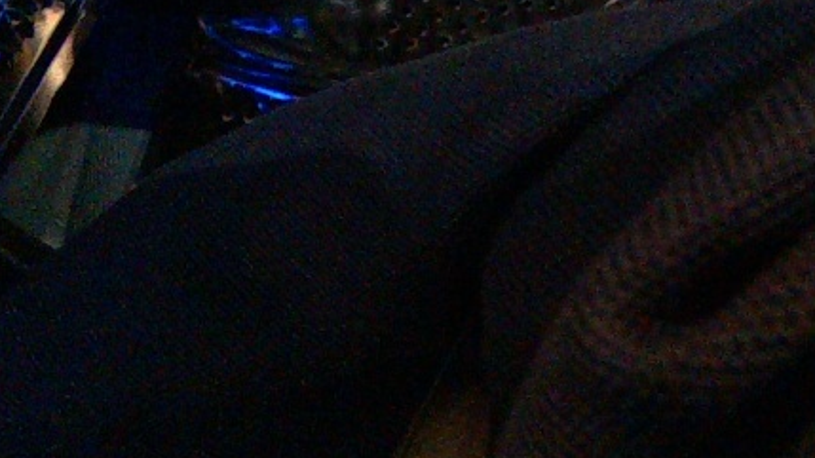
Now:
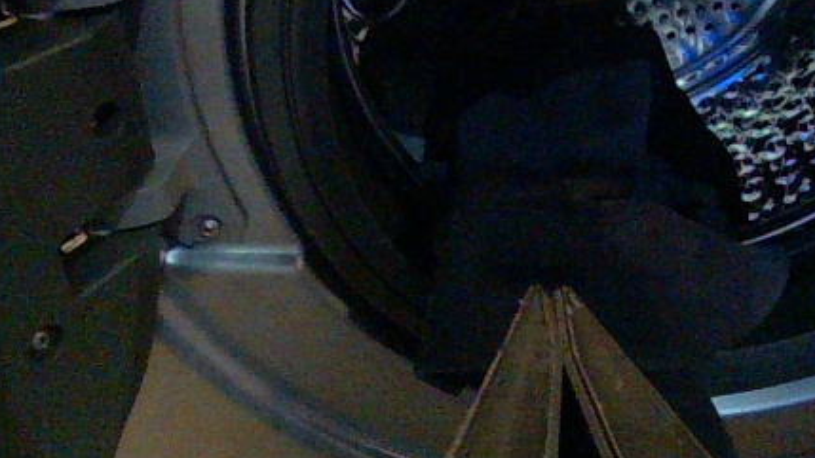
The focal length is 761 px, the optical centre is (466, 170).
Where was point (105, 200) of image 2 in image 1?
out of view
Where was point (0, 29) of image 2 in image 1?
out of view
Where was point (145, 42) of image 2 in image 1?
out of view
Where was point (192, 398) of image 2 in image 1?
out of view
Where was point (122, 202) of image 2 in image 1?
out of view
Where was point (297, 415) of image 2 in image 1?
out of view
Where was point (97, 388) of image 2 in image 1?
out of view
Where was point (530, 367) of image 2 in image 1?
on the gripper
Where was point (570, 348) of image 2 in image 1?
on the gripper
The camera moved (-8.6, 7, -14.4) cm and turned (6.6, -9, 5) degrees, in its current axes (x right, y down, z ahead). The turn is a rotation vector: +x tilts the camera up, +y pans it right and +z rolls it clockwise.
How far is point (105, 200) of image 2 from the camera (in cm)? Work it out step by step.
In image 1: out of view, so can't triangulate
Depth ≈ 24.5 cm
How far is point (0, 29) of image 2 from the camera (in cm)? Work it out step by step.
In image 1: out of view, so can't triangulate
Depth ≈ 21.3 cm
